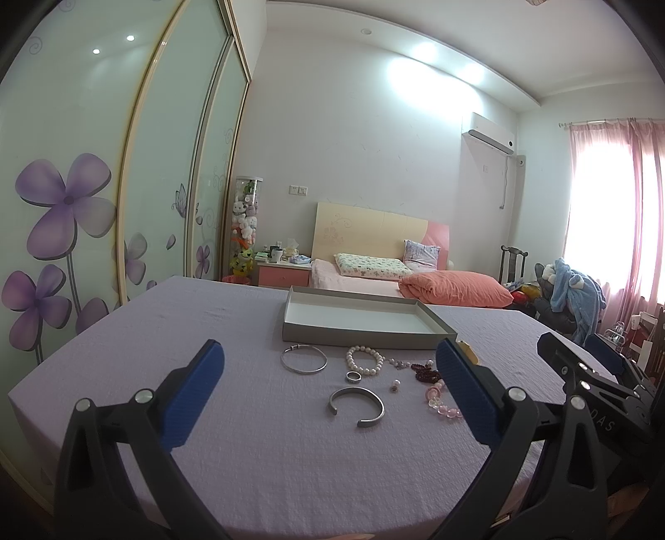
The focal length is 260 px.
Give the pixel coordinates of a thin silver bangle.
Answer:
(304,360)

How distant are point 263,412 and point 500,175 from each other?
3.66m

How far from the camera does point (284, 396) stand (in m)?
0.28

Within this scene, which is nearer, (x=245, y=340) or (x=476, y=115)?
(x=245, y=340)

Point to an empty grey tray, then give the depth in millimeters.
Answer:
(358, 332), 417 millimeters

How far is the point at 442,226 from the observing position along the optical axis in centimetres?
264.2

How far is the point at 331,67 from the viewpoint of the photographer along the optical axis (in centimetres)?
211.7

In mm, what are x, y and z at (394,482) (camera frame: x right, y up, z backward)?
(58, -195, -170)

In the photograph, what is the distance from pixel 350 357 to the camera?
0.38m

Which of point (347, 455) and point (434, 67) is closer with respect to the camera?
point (347, 455)

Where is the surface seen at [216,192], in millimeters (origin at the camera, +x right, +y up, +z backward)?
(-983, 672, -1960)

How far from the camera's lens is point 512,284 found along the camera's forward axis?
2.30 meters

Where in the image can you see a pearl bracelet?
[365,360]

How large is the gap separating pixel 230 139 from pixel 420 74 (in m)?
2.31

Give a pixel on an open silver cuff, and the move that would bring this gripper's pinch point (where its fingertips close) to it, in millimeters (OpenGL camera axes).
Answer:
(358, 406), offset (33, -129, -149)

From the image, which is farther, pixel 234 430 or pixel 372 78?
pixel 372 78

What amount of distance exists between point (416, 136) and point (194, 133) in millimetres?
2234

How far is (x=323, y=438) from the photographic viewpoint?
0.734 ft

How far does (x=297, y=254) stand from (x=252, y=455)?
2262 mm

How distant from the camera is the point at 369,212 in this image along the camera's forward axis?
248.6 centimetres

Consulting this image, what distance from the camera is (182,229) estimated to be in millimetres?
1425
